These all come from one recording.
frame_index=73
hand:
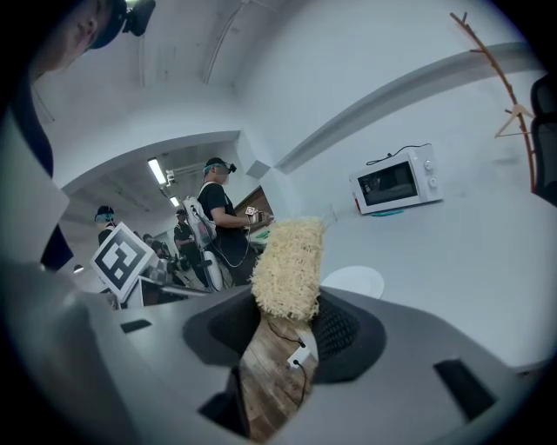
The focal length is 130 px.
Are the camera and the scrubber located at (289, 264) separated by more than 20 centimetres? no
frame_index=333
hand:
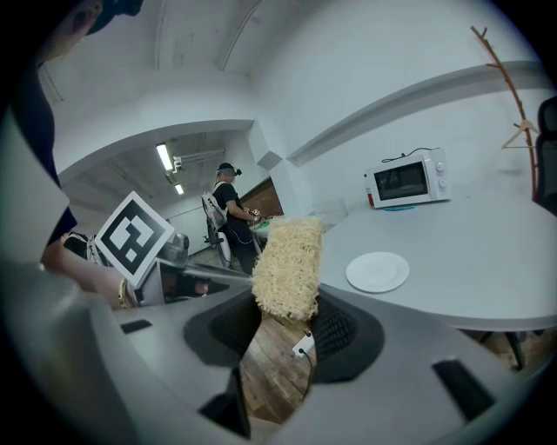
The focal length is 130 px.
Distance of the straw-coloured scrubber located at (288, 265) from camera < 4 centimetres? no
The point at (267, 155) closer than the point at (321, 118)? no
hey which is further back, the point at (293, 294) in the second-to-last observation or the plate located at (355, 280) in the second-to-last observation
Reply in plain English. It would be the plate located at (355, 280) in the second-to-last observation.
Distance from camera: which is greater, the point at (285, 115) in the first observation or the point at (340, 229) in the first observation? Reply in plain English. I'd go with the point at (285, 115) in the first observation.
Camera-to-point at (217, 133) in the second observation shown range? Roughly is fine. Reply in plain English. Roughly 288 centimetres from the viewpoint.
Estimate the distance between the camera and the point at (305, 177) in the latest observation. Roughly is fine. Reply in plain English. Somewhere near 171 centimetres.
